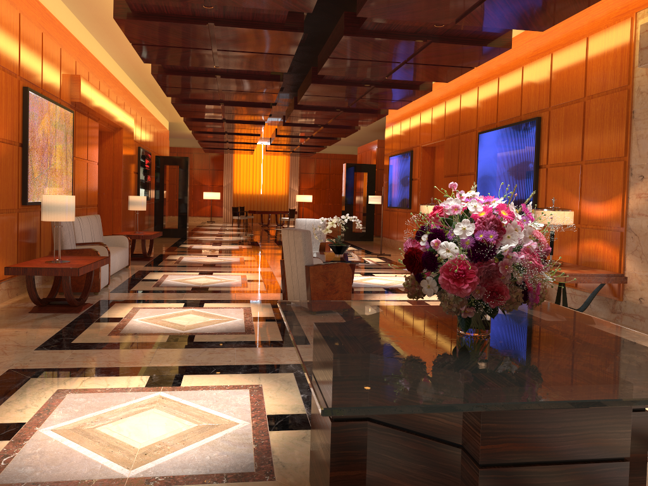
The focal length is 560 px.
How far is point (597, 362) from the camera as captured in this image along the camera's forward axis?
2.04 metres

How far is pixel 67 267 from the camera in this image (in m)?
5.76

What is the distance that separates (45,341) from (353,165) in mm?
13821

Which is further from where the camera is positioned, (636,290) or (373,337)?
(636,290)

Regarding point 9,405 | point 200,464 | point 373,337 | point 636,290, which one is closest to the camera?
point 373,337

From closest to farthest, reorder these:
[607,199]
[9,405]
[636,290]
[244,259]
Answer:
[9,405] < [636,290] < [607,199] < [244,259]

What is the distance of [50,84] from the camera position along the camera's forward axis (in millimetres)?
7868

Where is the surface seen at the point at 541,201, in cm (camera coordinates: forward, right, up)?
(799, 310, 27)

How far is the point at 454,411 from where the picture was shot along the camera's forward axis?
157 centimetres

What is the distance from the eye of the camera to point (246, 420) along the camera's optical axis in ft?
10.8

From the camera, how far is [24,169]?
6.90m

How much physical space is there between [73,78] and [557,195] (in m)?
7.47

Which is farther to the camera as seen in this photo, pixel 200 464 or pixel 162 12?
pixel 162 12

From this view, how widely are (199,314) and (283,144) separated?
15360 mm

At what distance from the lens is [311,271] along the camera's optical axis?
20.2 ft

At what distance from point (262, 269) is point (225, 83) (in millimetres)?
3371

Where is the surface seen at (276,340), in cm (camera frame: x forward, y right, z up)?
(515, -44, -110)

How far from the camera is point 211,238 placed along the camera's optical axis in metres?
17.3

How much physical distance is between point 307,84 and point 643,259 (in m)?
6.19

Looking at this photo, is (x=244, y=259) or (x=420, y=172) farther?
(x=420, y=172)

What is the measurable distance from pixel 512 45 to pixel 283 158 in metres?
20.7

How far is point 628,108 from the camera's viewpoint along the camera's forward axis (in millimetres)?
6285

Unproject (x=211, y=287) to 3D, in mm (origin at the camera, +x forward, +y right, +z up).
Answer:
(8034, -1609, -961)
